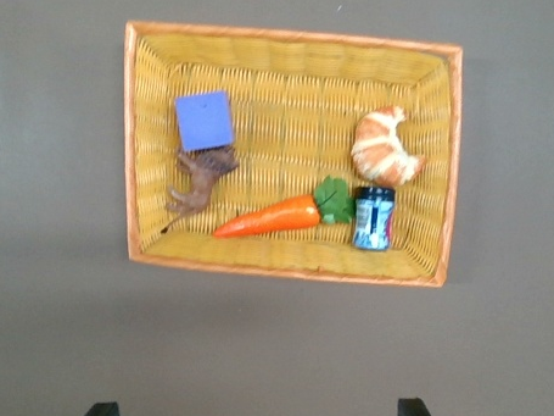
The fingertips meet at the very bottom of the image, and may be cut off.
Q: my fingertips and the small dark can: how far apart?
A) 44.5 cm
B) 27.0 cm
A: A
